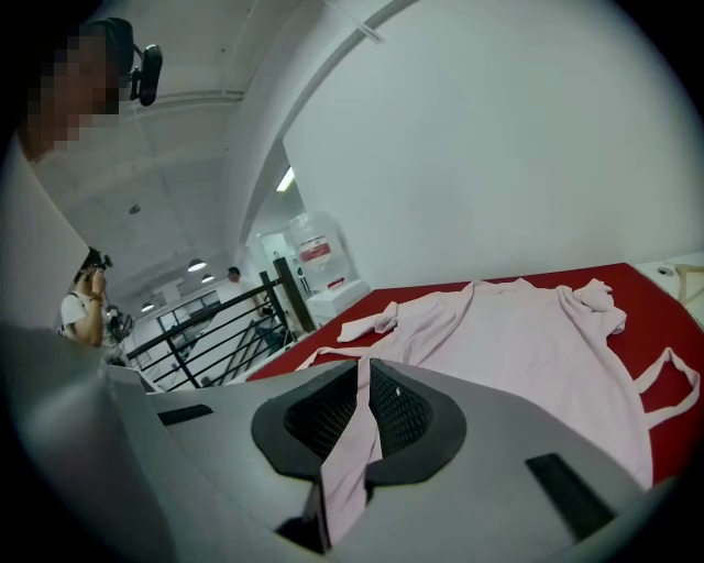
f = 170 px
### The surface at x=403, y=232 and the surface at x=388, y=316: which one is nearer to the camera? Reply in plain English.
Looking at the surface at x=403, y=232 and the surface at x=388, y=316, what sits nearer the lens is the surface at x=388, y=316.

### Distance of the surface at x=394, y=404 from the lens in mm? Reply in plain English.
In camera coordinates, the surface at x=394, y=404 has a depth of 74 mm.

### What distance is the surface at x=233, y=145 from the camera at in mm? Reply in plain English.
Looking through the camera, the surface at x=233, y=145 is about 1719 mm away.

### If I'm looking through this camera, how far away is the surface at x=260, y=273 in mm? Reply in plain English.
The estimated depth of the surface at x=260, y=273 from the camera is 3122 mm.

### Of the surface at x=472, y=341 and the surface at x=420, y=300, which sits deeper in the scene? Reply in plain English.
Depth comparison of the surface at x=472, y=341 and the surface at x=420, y=300: the farther is the surface at x=420, y=300.

